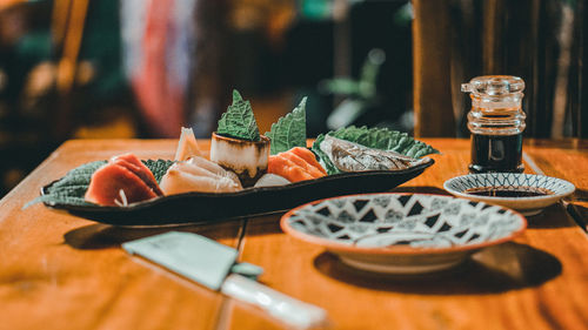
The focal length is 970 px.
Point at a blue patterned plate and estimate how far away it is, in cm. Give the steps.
Location: (402, 230)
Endpoints: (282, 228), (522, 230)
Span in pixels = sqrt((522 - 282)**2 + (230 - 228)**2) = 240 px
Actual span ~ 17.7 cm
Distance from the camera = focal length * actual span / span in pixels = 970 * 17.7 / 240 = 71.5 cm
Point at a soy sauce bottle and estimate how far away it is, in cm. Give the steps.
Location: (495, 122)
Endpoints: (494, 75), (496, 170)
Span in pixels = sqrt((496 - 494)**2 + (170 - 75)**2) = 95 px
Actual span ~ 8.8 cm
Distance from the camera = focal length * actual span / span in pixels = 970 * 8.8 / 95 = 89.9 cm
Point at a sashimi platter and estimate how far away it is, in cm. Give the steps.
Location: (238, 172)
Endpoints: (29, 203), (432, 147)
Span in pixels = sqrt((432 - 29)**2 + (203 - 147)**2) = 407 px
Actual span ~ 34.7 cm
Distance from the camera = focal length * actual span / span in pixels = 970 * 34.7 / 407 = 82.7 cm
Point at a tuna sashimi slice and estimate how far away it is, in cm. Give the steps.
Location: (114, 186)
Endpoints: (89, 184), (152, 189)
Span in pixels = sqrt((152 - 89)**2 + (189 - 184)**2) = 63 px
Actual span ~ 5.0 cm
Distance from the camera = focal length * actual span / span in pixels = 970 * 5.0 / 63 = 77.0 cm
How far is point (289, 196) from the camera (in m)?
0.813
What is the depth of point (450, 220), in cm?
73.4
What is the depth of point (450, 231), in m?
0.722
